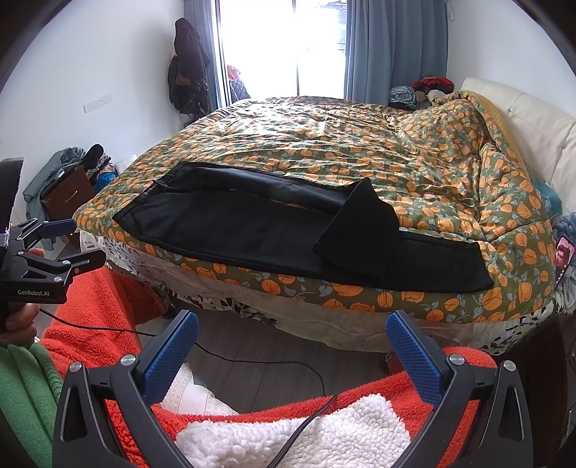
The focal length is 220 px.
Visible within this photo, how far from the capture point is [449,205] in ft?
1.664

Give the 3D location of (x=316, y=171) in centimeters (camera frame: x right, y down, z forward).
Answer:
(8.1, -23.4, 65.6)

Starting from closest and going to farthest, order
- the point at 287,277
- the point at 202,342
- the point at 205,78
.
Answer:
1. the point at 287,277
2. the point at 202,342
3. the point at 205,78

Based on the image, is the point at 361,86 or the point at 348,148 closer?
the point at 348,148

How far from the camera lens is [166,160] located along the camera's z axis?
81.5cm

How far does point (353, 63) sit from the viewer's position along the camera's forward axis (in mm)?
1716

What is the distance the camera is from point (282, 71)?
2.378m

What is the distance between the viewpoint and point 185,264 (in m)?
0.435

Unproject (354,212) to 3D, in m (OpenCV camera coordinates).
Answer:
(0.114, -0.062, 0.382)

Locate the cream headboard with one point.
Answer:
(540, 125)

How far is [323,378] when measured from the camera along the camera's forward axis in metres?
0.651

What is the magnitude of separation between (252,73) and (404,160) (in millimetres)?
3239

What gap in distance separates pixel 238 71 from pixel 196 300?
3.709m

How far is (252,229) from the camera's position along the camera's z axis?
0.454m

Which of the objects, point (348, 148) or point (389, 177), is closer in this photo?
point (389, 177)

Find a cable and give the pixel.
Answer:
(251, 361)

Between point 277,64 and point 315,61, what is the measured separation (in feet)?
2.007

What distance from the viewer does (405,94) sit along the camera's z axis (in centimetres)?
177.4

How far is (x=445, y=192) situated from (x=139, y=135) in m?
2.801
